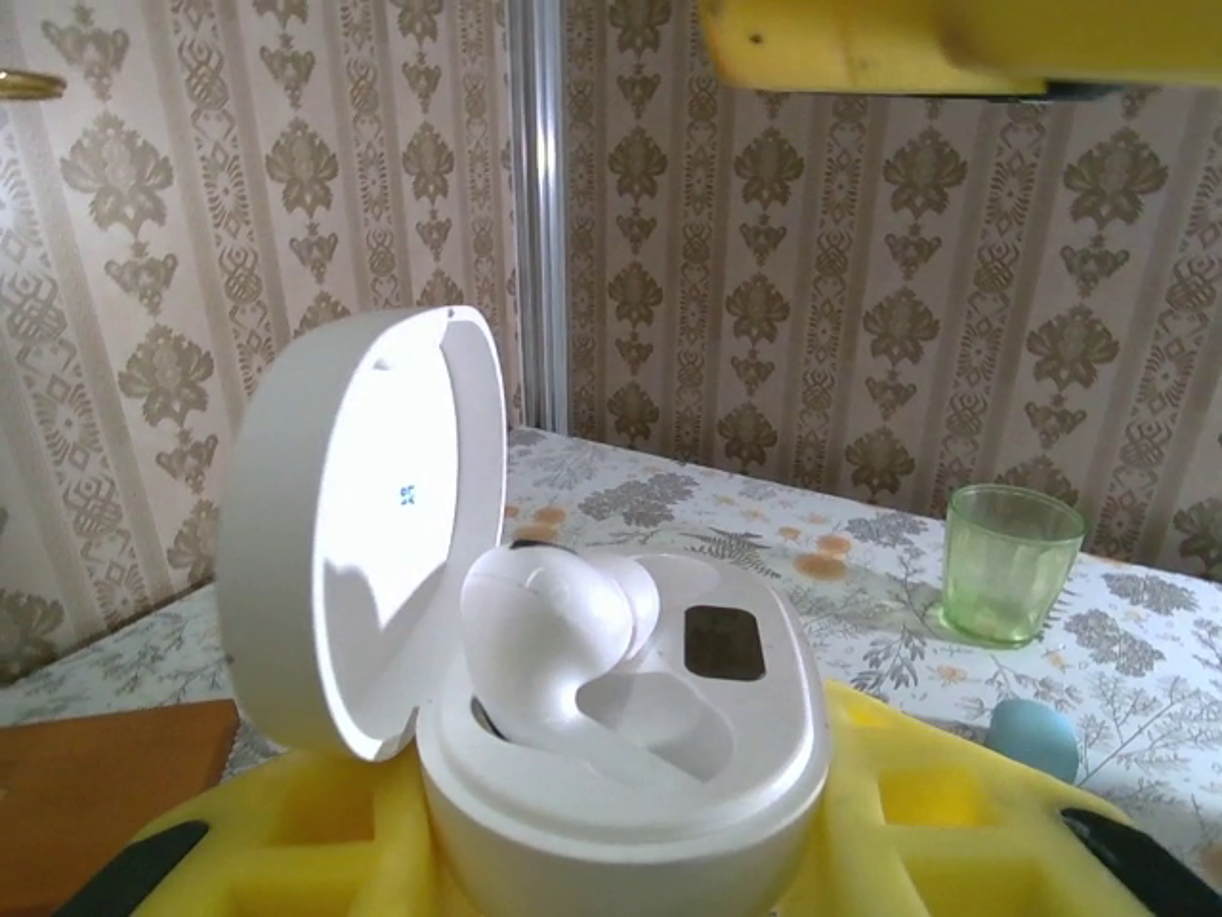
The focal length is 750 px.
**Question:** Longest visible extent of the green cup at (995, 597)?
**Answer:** Lengthwise, the green cup at (995, 597) comes in at around 11.1 cm.

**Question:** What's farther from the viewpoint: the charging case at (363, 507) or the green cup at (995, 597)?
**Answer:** Of the charging case at (363, 507) and the green cup at (995, 597), the more remote from the camera is the green cup.

